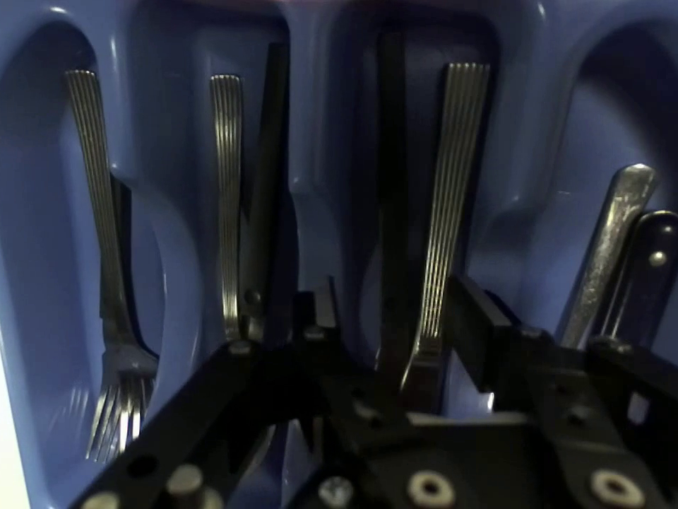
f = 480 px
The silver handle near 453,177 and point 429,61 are 4cm apart.
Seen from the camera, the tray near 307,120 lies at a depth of 16cm.
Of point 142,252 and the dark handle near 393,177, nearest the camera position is the dark handle near 393,177.
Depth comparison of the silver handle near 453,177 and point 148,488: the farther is the silver handle near 453,177.
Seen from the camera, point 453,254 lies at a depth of 20cm.
